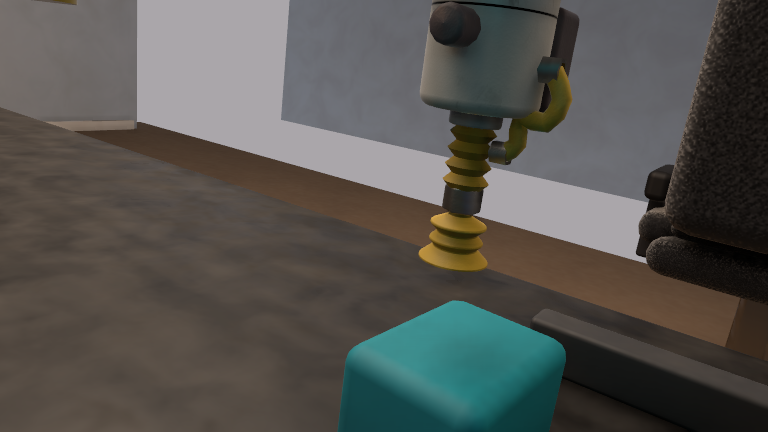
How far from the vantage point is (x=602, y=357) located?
28.4cm

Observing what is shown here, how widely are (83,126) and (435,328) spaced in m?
5.285

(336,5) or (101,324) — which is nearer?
(101,324)

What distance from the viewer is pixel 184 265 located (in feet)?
1.261

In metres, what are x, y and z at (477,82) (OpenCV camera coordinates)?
(0.028, -0.040, 0.167)

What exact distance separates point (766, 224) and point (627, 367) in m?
1.131

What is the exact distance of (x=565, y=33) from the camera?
0.193 meters

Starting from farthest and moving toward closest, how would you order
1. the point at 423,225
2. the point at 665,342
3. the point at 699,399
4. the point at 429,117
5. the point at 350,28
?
the point at 350,28, the point at 429,117, the point at 423,225, the point at 665,342, the point at 699,399

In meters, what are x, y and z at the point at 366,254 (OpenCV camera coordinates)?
(-0.014, 0.031, 0.451)

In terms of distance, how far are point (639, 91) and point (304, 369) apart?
5100 mm

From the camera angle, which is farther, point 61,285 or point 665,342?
point 665,342

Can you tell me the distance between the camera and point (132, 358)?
0.883 feet

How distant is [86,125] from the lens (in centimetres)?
479.0

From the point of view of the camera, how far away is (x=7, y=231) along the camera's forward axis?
15.92 inches

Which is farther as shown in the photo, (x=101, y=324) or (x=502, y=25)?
(x=101, y=324)

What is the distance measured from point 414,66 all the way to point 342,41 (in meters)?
1.023

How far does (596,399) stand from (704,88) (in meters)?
1.166

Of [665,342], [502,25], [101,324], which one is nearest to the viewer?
[502,25]

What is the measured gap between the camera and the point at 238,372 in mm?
269

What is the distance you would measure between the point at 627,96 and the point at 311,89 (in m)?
3.612

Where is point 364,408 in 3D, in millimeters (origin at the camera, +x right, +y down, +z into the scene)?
(-7, 70, 203)

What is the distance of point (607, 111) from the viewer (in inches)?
193.30

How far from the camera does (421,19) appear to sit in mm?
5808
